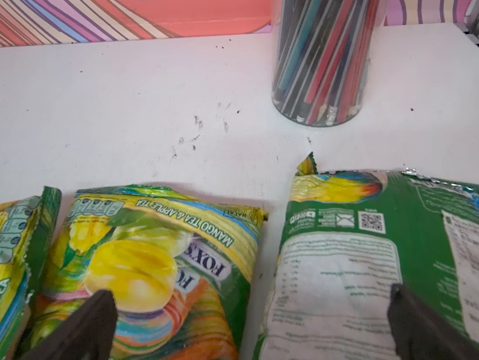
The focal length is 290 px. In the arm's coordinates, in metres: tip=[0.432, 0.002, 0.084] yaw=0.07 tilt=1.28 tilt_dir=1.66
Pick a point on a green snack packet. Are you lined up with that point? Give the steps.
Green snack packet: pixel (147, 243)
Spot straight below the gripper: (250, 348)
Offset right in the picture: about -0.057 m
Offset up in the picture: about 0.047 m
Picture right, in the arm's axes = (cos(yaw), sin(yaw)) = (cos(0.07), sin(0.07)) = (0.998, 0.070)
Picture up, in the arm's axes = (-sin(yaw), cos(yaw)) = (-0.070, 0.998)
Move = offset right * picture right + offset up * picture up = -0.057 * (0.998, 0.070) + 0.047 * (-0.070, 0.998) = (-0.060, 0.043) m
Goal = tip + move = (0.432, 0.002) + (-0.060, 0.043) = (0.372, 0.045) m
Distance to move = sqrt((-0.060)^2 + 0.043^2) = 0.074 m
Lined up (within 0.02 m)? 0.074 >= 0.02, so no
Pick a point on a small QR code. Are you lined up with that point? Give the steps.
Small QR code: pixel (372, 223)
Spot straight below the gripper: (250, 348)
Offset right in the picture: about 0.064 m
Offset up in the picture: about 0.047 m
Picture right, in the arm's axes = (cos(yaw), sin(yaw)) = (cos(0.07), sin(0.07)) = (0.998, 0.070)
Picture up, in the arm's axes = (-sin(yaw), cos(yaw)) = (-0.070, 0.998)
Move = offset right * picture right + offset up * picture up = 0.064 * (0.998, 0.070) + 0.047 * (-0.070, 0.998) = (0.061, 0.051) m
Goal = tip + move = (0.432, 0.002) + (0.061, 0.051) = (0.493, 0.053) m
Distance to move = sqrt(0.061^2 + 0.051^2) = 0.080 m
Lined up (within 0.02 m)? 0.080 >= 0.02, so no
